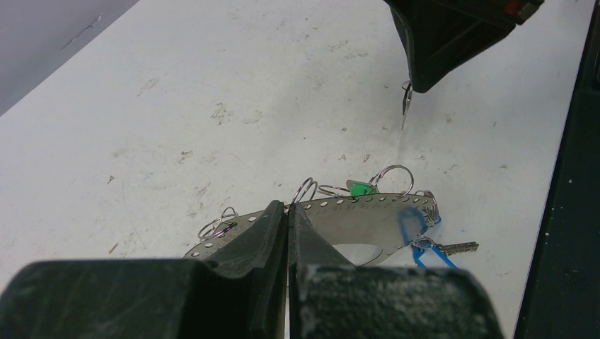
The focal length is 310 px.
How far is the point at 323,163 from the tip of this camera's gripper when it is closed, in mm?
175

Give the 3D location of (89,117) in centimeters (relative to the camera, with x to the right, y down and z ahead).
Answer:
(-29.9, -8.0, 43.4)

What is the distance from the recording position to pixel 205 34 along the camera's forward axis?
487mm

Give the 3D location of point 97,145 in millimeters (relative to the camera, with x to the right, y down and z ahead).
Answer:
(-265, -37, 401)

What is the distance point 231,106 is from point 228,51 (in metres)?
0.115

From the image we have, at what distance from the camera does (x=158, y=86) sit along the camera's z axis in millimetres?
441

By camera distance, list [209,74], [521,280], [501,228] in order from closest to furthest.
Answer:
[521,280], [501,228], [209,74]

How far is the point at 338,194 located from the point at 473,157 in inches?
5.27

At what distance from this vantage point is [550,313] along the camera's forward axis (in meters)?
0.218

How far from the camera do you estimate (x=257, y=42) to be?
45.0cm

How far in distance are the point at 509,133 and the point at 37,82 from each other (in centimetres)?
69.3

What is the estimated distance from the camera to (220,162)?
34.6 cm

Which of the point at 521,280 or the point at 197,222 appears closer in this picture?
the point at 521,280

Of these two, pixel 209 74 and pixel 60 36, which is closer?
pixel 209 74

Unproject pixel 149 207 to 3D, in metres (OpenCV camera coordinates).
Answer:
(-0.162, 0.038, 0.332)

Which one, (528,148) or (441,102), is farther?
(441,102)

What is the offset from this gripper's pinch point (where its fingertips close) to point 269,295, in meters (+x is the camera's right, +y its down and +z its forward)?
(-0.002, 0.014, -0.072)

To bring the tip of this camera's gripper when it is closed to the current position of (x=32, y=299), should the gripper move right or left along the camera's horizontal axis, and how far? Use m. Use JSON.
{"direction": "left", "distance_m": 0.022}

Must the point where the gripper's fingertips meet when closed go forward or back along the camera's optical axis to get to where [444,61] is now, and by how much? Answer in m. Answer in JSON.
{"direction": "forward", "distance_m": 0.072}

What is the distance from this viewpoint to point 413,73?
234 millimetres

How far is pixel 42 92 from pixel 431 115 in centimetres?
58.6

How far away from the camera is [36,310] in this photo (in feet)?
0.099

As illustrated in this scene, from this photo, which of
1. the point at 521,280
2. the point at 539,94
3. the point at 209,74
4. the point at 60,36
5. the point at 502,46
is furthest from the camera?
the point at 60,36

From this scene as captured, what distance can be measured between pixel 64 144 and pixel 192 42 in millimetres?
236

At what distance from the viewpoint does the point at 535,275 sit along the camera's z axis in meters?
0.232

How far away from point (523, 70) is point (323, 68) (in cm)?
22.4

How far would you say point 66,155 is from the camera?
404mm
